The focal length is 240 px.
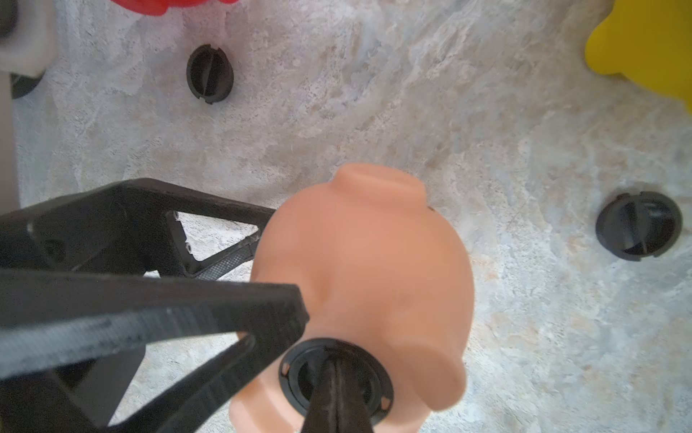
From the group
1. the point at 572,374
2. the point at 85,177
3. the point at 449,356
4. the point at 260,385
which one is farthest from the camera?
the point at 85,177

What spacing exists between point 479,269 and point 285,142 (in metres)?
0.16

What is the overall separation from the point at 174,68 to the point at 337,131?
0.456ft

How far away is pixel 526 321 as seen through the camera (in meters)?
0.17

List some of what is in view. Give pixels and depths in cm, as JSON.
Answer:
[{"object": "black plug", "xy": [296, 374], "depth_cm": 9.6}]

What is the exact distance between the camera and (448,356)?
80mm

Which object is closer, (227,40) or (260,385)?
(260,385)

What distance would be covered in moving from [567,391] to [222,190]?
0.28 metres

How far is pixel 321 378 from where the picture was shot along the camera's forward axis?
3.19 inches

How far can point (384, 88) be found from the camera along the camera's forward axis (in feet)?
0.54

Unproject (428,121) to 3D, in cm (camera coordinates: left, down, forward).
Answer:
(-6.2, -6.7, 16.1)

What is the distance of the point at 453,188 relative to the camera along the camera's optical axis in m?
0.16

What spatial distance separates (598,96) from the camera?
0.466 ft

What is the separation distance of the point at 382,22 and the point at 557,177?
0.14 meters

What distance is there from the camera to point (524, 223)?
15.8 cm

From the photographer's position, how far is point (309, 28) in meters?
0.17

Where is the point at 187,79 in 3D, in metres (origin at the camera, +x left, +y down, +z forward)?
(0.109, -0.104, 0.180)
